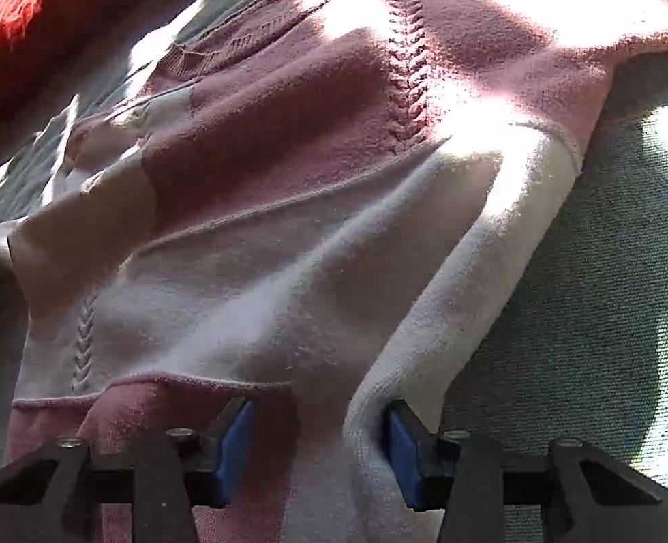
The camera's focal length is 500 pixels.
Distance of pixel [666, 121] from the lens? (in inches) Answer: About 7.5 in.
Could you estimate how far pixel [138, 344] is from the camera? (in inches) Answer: Maybe 11.2 in.
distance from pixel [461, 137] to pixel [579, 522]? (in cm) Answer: Close to 17.3 cm.
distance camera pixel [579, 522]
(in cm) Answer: Approximately 6.1 cm.
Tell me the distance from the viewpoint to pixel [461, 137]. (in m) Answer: Close to 0.206 m.
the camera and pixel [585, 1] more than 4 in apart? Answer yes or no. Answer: Yes
